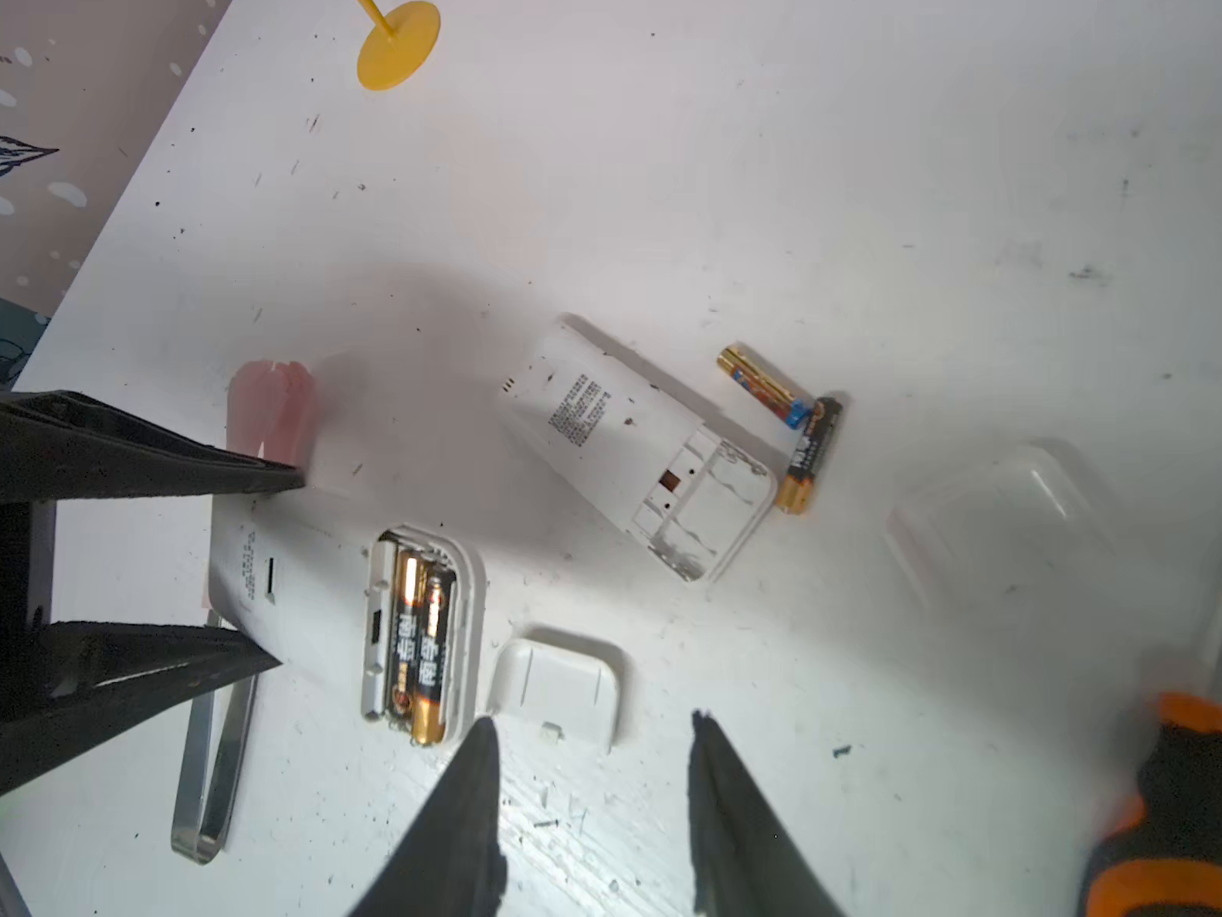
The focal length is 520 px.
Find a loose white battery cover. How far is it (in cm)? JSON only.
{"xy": [557, 687], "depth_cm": 21.4}
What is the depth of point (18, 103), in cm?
46.7
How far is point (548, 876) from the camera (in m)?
0.197
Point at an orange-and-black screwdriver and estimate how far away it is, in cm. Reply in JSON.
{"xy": [1179, 792], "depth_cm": 13.4}
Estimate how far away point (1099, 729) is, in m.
0.153
